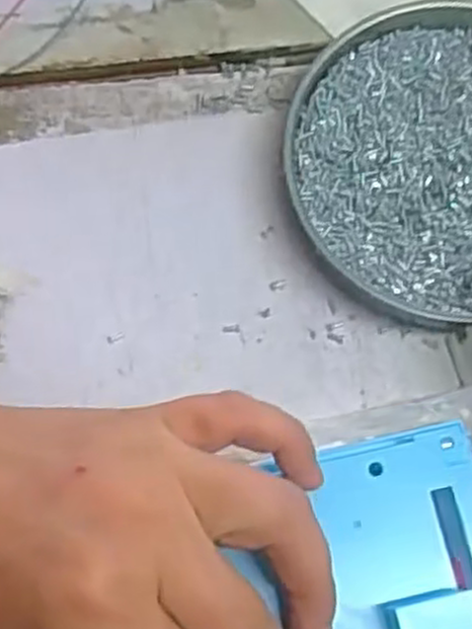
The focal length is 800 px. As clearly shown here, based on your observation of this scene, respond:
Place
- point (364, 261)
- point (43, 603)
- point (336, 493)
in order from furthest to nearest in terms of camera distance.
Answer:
point (364, 261), point (336, 493), point (43, 603)

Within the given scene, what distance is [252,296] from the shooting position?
0.33 m

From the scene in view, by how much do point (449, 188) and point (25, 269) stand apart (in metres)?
0.18

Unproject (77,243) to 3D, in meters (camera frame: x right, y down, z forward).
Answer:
(-0.066, -0.029, 0.339)

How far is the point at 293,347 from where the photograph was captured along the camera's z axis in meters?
0.33

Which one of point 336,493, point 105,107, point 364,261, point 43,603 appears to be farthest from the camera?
point 105,107

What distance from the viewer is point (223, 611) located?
0.20 metres

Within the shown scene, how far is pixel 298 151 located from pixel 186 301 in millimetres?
76

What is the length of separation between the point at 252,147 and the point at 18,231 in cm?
10.5

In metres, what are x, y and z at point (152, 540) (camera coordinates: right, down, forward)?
(-0.021, 0.056, 0.193)

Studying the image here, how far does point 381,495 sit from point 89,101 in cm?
21.6

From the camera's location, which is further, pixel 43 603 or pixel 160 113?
pixel 160 113

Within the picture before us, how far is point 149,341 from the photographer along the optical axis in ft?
1.06

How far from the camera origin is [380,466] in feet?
0.83

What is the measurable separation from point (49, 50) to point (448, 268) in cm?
19.2

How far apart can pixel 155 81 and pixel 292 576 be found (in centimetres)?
23.4

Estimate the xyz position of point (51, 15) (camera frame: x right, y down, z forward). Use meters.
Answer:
(-0.080, -0.127, 0.362)

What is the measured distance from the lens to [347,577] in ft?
0.79

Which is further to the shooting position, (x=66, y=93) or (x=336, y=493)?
(x=66, y=93)

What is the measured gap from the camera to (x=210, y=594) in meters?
0.20

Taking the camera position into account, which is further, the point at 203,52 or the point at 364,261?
the point at 203,52

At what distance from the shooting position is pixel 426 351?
324 mm

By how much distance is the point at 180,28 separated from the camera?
1.192 ft
